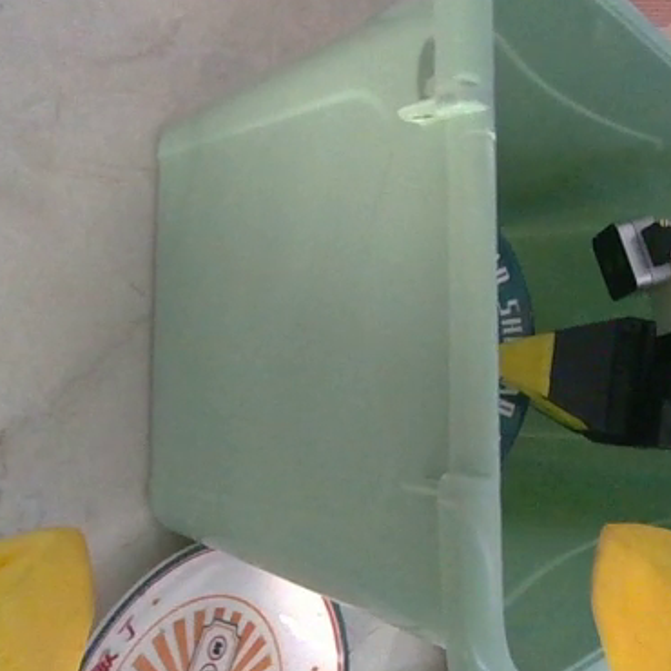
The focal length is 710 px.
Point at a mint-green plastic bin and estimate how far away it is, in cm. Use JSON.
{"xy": [336, 200], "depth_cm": 24.1}
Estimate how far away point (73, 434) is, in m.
0.30
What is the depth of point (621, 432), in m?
0.36
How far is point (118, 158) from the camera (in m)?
0.33
